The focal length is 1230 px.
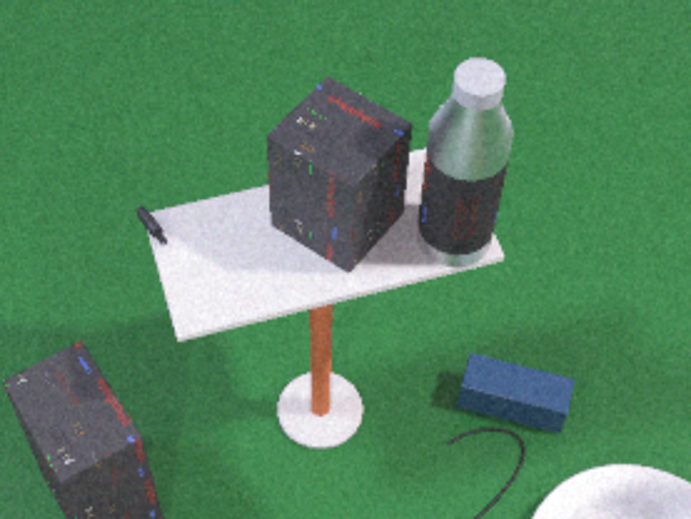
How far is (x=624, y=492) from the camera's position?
1.034 metres

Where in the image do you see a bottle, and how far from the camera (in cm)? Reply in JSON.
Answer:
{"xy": [465, 168], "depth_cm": 76.3}

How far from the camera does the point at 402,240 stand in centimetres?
86.3

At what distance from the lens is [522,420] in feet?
3.532

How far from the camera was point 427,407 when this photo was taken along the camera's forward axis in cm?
108.9

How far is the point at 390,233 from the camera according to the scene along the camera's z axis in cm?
86.6

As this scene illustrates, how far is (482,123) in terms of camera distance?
2.442 feet
